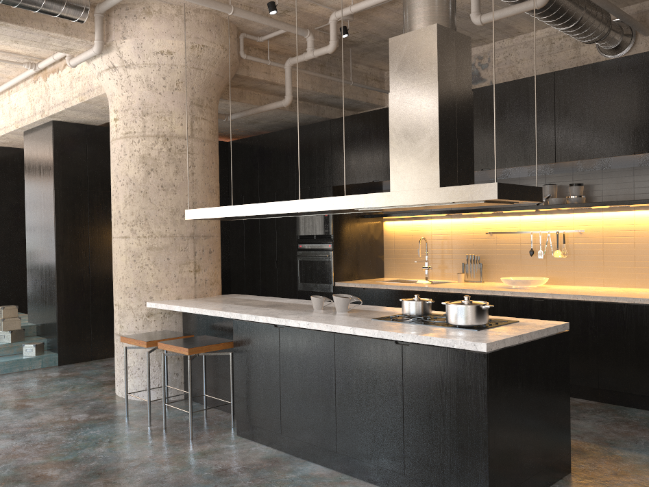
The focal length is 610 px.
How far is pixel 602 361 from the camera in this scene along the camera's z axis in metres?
5.39

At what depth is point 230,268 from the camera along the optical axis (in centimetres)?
928

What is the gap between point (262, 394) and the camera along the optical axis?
4.42 meters

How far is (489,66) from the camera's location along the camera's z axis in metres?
7.26

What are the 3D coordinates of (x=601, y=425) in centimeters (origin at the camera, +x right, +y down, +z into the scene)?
(217, 143, 477)

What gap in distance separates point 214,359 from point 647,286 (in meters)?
4.28

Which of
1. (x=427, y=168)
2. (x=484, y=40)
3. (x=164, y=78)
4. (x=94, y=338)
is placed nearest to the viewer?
(x=427, y=168)

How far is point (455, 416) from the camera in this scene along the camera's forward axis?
3258 mm

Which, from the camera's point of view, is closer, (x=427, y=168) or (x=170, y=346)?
(x=427, y=168)

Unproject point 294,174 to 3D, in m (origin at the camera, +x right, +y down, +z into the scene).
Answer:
(-0.41, -0.94, 8.22)

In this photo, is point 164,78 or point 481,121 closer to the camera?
point 164,78

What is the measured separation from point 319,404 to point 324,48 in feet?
11.9

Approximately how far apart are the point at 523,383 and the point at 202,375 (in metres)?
3.14

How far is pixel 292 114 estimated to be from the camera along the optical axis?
8.06 m

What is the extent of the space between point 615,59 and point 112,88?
181 inches

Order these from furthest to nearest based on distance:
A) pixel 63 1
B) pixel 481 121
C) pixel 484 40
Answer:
pixel 484 40, pixel 481 121, pixel 63 1

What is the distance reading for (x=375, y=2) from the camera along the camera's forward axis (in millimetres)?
5570

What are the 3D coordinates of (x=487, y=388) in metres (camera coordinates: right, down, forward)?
(0.84, 0.75, 3.12)

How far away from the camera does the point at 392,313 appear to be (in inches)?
175

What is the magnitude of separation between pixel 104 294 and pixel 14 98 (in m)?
2.86

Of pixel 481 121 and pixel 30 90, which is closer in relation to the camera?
pixel 481 121

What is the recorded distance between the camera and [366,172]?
7300mm

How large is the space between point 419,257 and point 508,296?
6.90 feet
